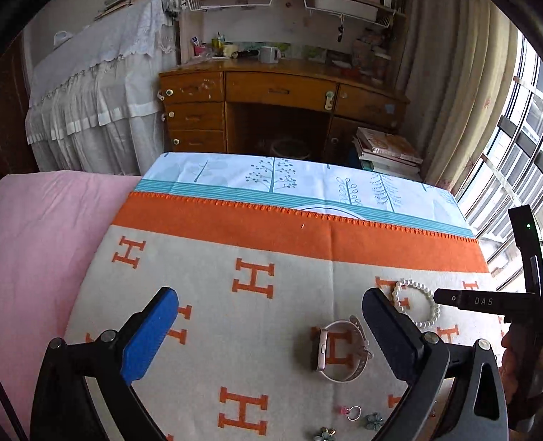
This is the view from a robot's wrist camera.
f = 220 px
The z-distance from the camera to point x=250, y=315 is 21.4 cm.
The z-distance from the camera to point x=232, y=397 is 15.5 cm.
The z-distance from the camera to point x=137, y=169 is 113.7 cm.
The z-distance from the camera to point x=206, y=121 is 98.6 cm.
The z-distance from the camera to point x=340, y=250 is 27.5 cm.
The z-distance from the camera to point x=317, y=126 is 102.8 cm.
